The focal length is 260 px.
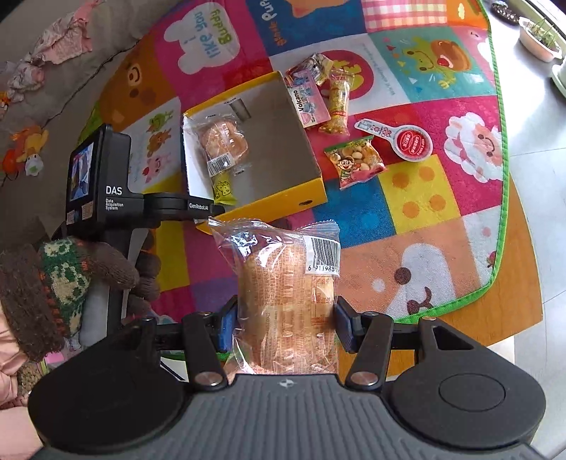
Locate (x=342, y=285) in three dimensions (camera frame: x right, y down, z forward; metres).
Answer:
(0.072, 0.057, 0.324)

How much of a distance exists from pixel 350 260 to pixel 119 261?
26.1cm

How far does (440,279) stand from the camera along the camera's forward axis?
0.956 ft

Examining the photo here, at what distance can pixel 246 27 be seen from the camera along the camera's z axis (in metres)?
0.36

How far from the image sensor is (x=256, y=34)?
37.1 centimetres

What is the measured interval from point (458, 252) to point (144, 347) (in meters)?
0.35

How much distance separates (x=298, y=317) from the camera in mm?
121

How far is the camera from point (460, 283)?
0.926 ft

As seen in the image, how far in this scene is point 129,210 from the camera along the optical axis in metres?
0.18

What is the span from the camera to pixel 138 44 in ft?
1.28

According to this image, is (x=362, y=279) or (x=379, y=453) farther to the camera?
(x=362, y=279)

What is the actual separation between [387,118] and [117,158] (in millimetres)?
358

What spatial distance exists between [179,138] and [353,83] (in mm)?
321

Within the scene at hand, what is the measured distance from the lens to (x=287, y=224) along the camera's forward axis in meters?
0.35

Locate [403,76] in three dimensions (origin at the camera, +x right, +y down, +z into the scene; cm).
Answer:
(20.0, -27.8, 35.2)

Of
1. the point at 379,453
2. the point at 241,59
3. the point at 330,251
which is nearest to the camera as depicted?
the point at 379,453

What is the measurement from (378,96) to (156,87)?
428 millimetres

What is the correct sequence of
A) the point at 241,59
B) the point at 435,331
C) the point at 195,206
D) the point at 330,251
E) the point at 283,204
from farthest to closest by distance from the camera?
the point at 241,59
the point at 283,204
the point at 195,206
the point at 330,251
the point at 435,331

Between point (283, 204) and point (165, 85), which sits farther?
point (165, 85)

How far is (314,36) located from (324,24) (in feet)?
0.11

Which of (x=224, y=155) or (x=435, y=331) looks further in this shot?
(x=224, y=155)

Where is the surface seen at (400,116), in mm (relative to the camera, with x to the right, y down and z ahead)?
(175, -188, 342)

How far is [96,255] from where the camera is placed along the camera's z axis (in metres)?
0.16
